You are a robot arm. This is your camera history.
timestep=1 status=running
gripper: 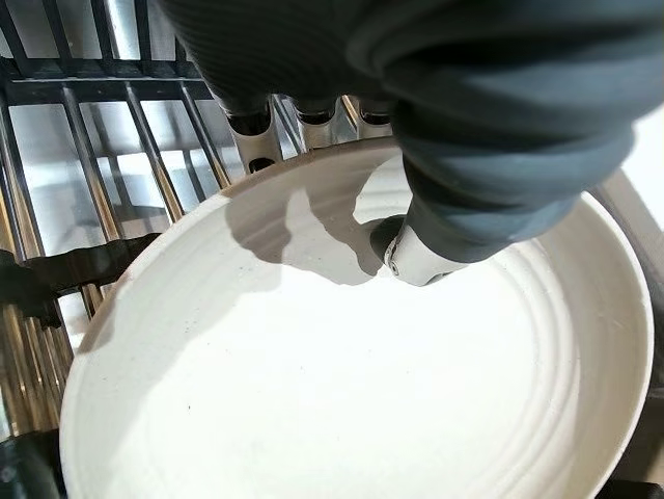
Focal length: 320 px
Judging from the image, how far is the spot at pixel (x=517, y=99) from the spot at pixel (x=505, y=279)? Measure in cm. 12.2cm
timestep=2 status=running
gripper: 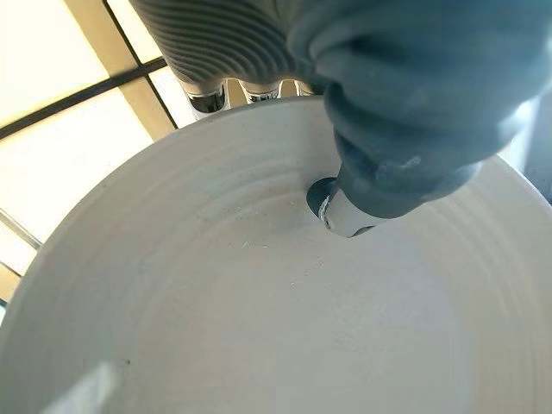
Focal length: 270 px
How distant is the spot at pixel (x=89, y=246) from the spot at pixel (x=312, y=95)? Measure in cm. 7.8cm
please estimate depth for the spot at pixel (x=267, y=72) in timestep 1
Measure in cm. 6.9cm
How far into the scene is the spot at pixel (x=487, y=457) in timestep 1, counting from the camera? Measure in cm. 15.9cm
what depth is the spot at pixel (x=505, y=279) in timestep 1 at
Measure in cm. 14.9cm
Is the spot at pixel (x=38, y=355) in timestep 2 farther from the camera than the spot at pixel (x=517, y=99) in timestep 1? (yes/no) yes
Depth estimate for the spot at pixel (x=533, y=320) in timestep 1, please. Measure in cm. 15.4cm
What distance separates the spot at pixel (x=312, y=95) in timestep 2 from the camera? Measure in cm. 8.7cm
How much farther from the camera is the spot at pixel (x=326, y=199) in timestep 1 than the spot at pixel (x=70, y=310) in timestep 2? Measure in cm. 4.6cm
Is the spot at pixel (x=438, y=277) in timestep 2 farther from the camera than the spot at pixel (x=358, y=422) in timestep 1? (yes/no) no
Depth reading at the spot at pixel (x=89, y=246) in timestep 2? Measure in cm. 7.0cm
